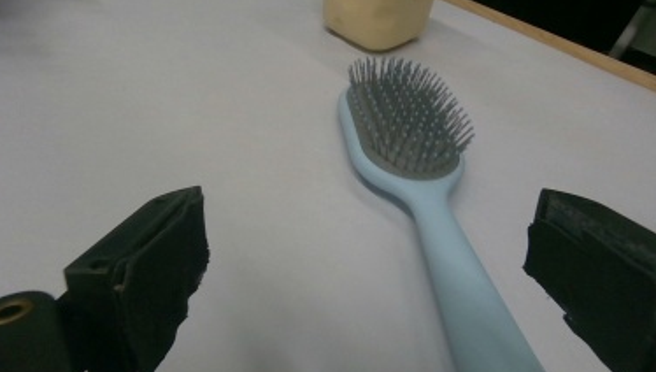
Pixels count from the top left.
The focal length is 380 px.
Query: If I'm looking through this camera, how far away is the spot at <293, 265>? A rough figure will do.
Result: 189mm
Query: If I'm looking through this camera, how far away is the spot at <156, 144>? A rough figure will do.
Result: 239mm
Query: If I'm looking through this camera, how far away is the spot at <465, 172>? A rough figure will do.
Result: 251mm
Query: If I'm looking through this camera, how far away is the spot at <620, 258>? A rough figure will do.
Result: 66mm
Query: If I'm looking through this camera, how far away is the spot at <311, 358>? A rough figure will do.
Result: 159mm
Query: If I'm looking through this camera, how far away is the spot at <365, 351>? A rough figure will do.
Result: 163mm
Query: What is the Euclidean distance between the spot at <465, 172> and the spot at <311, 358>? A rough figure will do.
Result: 157mm
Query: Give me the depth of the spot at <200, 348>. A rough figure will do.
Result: 157mm
